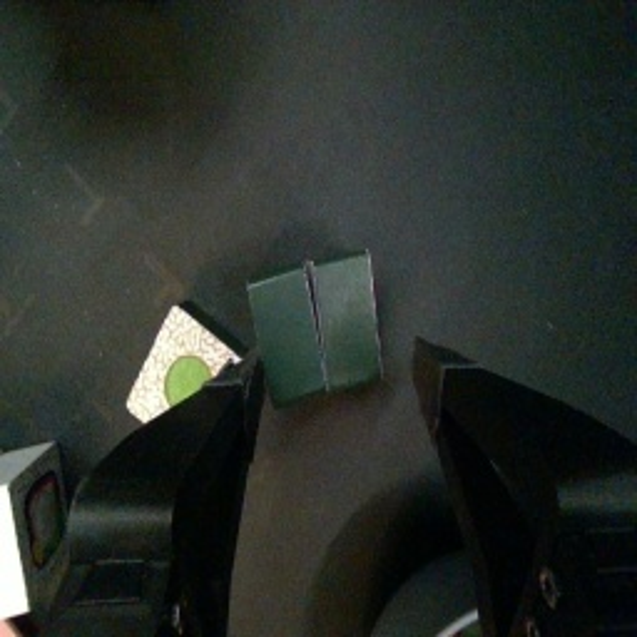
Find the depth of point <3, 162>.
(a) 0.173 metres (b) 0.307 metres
a
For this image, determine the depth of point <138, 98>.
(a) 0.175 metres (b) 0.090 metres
a
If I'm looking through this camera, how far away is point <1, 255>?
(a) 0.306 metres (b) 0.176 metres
b
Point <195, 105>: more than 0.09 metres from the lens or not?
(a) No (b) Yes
b
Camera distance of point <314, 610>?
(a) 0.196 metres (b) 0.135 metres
a
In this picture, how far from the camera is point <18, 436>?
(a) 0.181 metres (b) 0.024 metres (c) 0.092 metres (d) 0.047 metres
a
